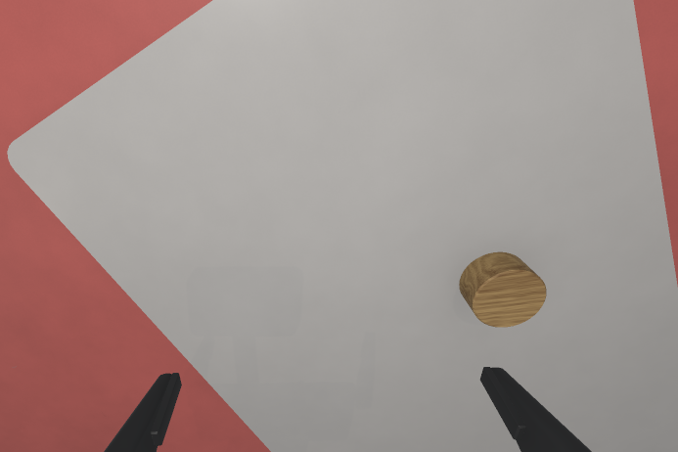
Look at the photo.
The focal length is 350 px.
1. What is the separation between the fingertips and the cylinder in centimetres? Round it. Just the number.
16
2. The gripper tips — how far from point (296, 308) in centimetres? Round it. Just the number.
15
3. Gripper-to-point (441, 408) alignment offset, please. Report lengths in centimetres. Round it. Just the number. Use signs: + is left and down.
[-12, 18]
